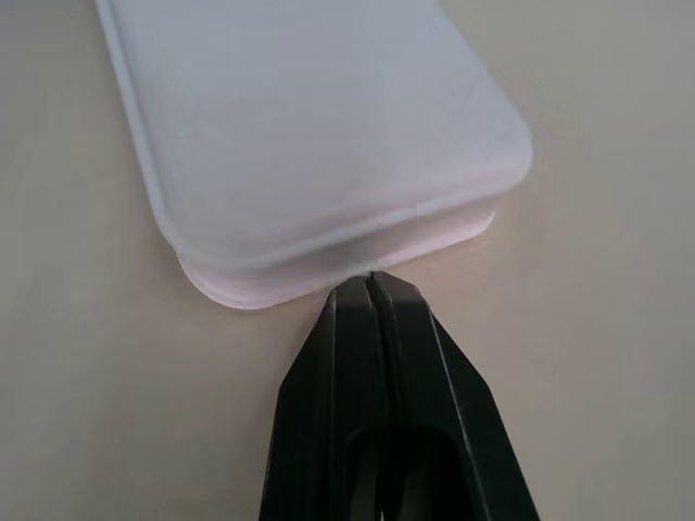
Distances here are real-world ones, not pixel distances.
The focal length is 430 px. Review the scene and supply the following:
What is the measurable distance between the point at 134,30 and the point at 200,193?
0.060m

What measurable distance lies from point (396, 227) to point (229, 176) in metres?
0.037

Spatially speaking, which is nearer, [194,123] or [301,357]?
[301,357]

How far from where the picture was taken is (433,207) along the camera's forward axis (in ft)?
0.292

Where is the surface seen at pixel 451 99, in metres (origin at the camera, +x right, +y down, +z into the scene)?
(0.027, -0.040, 0.105)

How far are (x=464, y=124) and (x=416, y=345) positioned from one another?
6.0cm

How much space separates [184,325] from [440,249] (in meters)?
0.066

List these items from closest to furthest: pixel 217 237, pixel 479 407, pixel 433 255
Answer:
pixel 479 407 < pixel 217 237 < pixel 433 255

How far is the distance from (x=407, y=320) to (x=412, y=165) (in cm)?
3.9

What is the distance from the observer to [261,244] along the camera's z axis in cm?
8.2

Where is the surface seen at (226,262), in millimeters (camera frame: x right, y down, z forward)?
(-21, 0, 80)

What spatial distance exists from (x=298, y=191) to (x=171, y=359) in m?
0.047

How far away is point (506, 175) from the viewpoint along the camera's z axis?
0.095 m

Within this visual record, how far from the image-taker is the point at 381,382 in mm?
60

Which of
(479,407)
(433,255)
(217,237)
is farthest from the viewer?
(433,255)

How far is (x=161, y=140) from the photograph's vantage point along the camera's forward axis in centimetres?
9.6

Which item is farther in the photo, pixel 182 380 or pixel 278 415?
pixel 182 380

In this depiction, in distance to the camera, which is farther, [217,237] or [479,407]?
[217,237]

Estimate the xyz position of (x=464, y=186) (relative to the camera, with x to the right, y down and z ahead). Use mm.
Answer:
(27, -16, 93)

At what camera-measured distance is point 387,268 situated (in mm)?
104

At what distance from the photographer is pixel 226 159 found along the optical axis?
9.2 centimetres

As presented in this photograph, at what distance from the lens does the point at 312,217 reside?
0.086m

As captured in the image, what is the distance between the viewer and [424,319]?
0.071m
